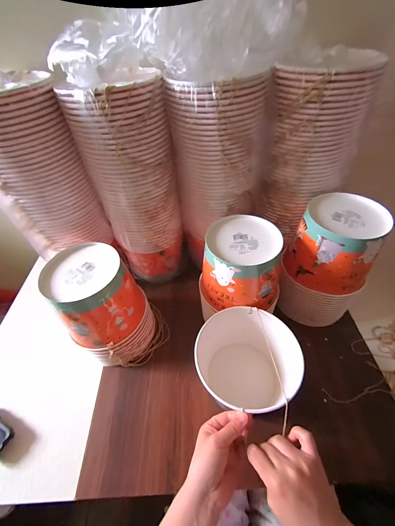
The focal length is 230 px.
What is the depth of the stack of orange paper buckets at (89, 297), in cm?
46.0
